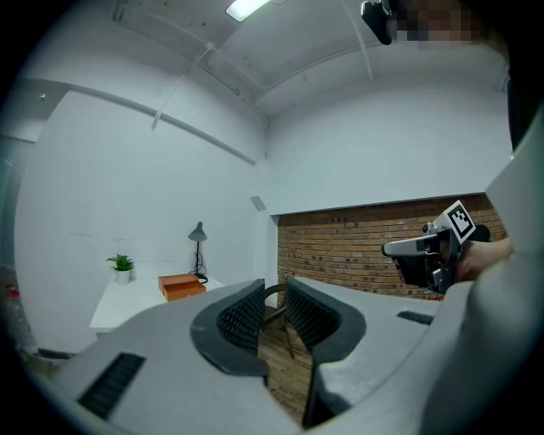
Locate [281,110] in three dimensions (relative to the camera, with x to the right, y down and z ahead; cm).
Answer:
(15.7, -178.4, 179.4)

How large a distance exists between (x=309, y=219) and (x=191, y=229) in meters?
1.256

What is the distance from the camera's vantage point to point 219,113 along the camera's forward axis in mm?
1243

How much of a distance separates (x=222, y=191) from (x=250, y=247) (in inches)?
29.74

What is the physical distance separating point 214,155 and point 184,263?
1143 mm

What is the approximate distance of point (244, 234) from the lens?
1.521 m

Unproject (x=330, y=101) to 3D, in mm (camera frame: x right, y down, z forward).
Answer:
(803, -1596, 1342)

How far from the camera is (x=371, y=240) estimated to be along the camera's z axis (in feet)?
3.450

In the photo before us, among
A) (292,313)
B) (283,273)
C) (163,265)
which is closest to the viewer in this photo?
(292,313)

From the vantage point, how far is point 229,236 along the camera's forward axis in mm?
1361

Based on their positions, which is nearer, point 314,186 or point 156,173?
point 156,173

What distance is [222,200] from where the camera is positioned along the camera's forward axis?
1.324 metres

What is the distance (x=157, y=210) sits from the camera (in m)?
0.830

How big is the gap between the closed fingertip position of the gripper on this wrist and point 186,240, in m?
1.182

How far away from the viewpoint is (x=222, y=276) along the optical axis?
1229 millimetres

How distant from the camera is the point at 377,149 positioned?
38.80 inches

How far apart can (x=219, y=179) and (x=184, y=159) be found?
41.2cm

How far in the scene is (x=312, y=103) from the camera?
4.967 ft

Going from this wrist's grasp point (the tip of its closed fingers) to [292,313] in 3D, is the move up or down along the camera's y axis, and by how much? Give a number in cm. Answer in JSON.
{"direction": "down", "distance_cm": 2.1}

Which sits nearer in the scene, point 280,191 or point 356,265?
point 356,265

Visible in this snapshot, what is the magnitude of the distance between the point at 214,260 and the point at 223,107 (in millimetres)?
1829

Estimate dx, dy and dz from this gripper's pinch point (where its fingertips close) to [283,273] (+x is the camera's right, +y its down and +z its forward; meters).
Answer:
(0.137, 0.695, 1.490)

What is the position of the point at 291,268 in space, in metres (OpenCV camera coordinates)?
(0.236, 0.667, 1.545)

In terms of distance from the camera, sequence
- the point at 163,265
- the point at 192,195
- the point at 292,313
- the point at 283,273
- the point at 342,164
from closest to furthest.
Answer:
1. the point at 292,313
2. the point at 163,265
3. the point at 192,195
4. the point at 342,164
5. the point at 283,273

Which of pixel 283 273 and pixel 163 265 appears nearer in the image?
pixel 163 265

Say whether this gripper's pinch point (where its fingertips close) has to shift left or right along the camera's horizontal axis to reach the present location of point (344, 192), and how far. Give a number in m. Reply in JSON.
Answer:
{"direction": "right", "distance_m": 0.702}

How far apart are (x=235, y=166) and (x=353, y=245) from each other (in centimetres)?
159.9
